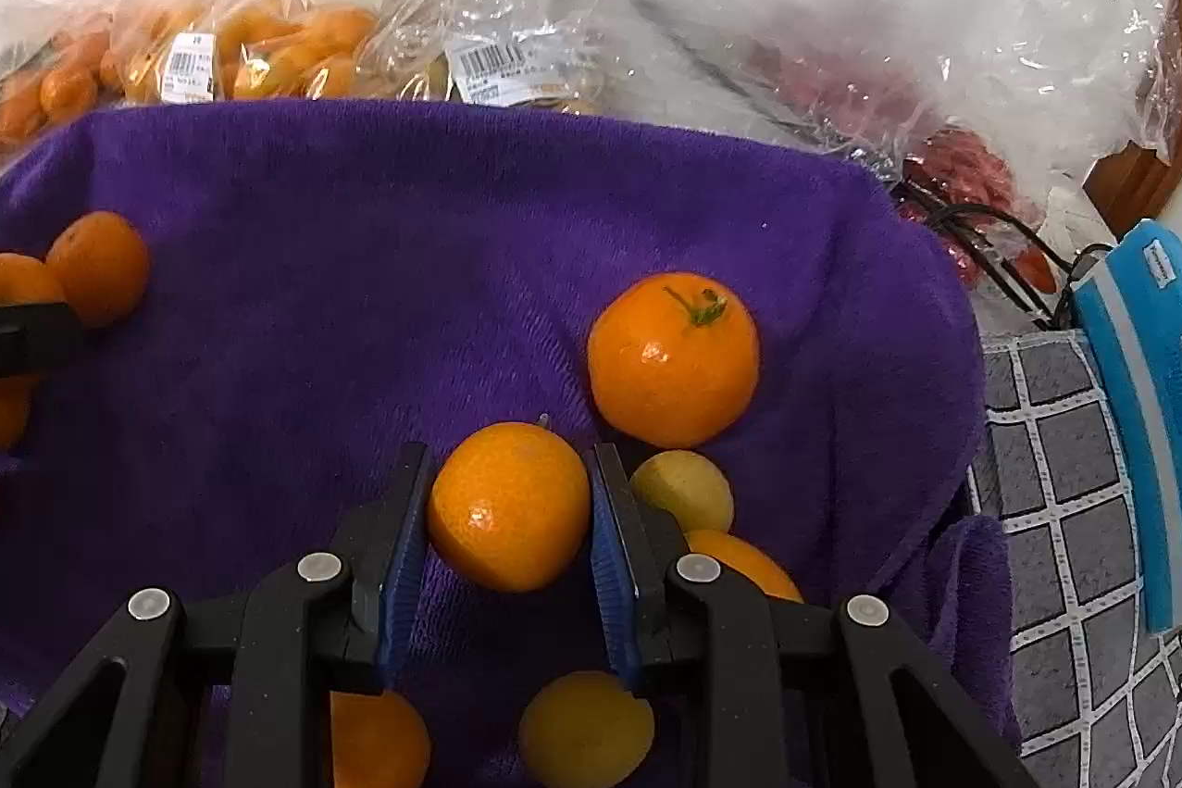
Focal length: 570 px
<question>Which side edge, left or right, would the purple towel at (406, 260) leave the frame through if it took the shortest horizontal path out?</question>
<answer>Left.</answer>
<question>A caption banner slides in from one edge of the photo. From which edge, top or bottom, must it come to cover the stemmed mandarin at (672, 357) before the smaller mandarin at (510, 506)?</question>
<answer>Top.</answer>
